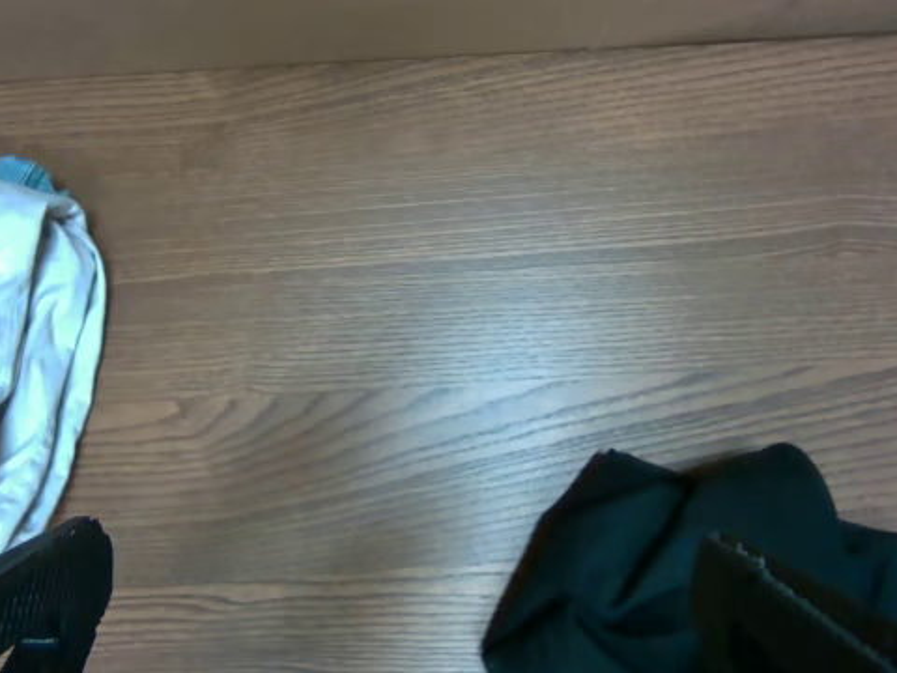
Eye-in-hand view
> Lateral offset direction of the fabric at x=593, y=615 relative to the TCP: left or right?
I'm going with right.
> how much further does the gripper need to advance to be level with the fabric at x=593, y=615
181 millimetres ahead.
> I'm the arm. In my wrist camera, how far is the fabric at x=593, y=615 above or below where I'm pointing?
I'd say 236 millimetres down.
